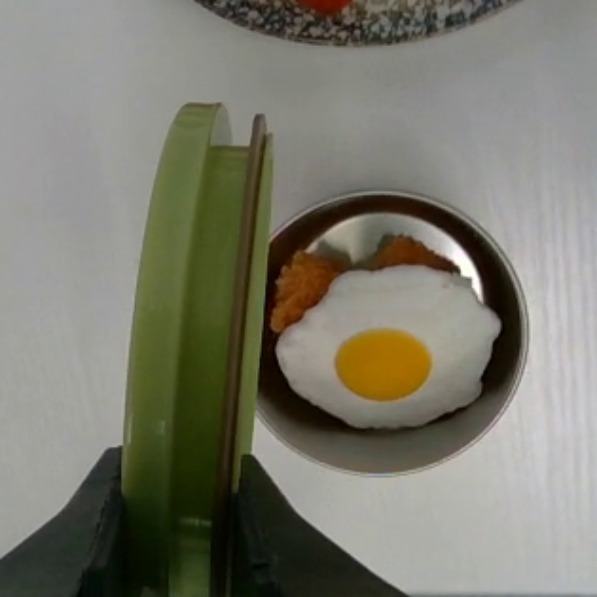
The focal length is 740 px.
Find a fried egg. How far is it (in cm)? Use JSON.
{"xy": [391, 353], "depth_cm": 30.5}
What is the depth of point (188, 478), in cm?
11.7
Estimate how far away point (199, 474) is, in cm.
11.6
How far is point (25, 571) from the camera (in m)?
0.09
